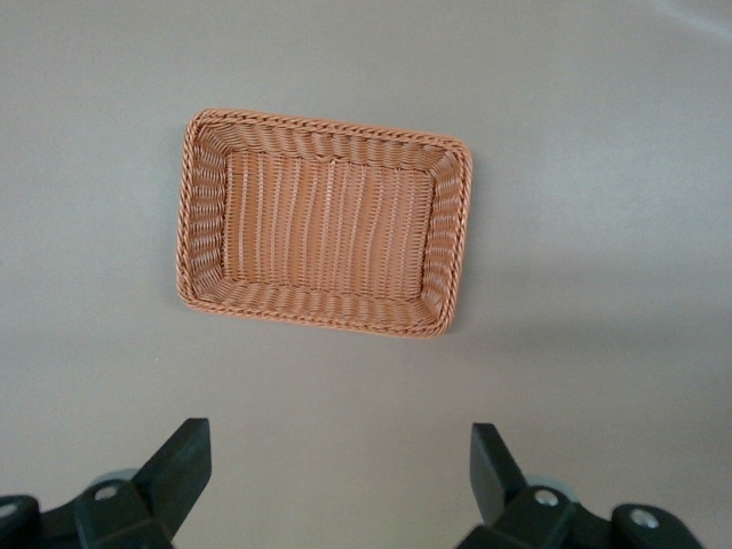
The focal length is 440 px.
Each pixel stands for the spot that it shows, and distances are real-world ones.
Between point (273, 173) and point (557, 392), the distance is 0.49 m.
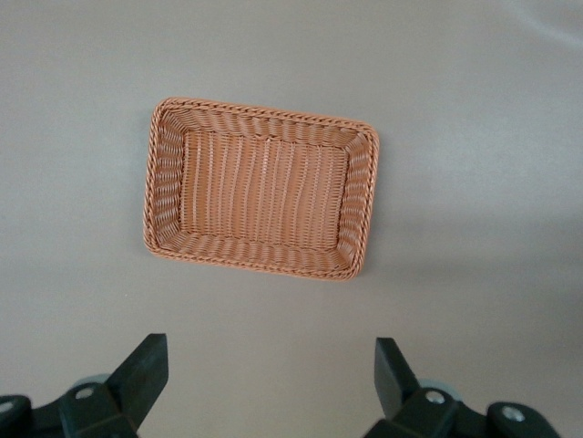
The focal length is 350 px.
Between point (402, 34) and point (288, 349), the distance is 0.57 m.
